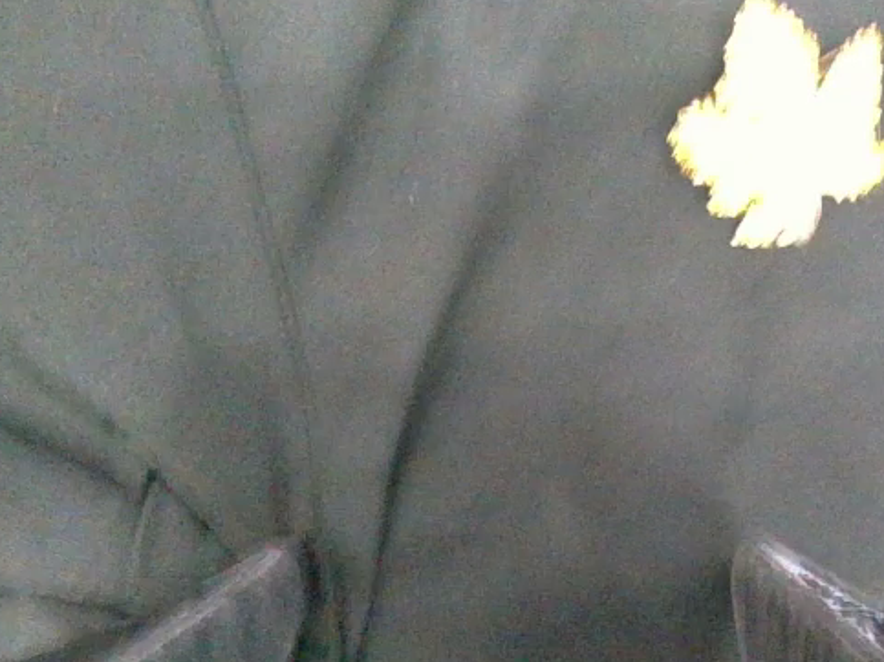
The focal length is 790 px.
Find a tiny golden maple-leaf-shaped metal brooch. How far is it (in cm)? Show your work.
Position in the image: (773, 141)
Opposite edges: (715, 86), (883, 179)
Apparent size = √((883 − 715)² + (179 − 86)²) = 192 px
Actual size ≈ 3.7 cm
Depth = focal length × actual size ÷ apparent size = 790 × 3.7 ÷ 192 = 15.2 cm
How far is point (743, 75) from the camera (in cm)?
14.5
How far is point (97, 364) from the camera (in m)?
0.129
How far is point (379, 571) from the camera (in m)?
0.143
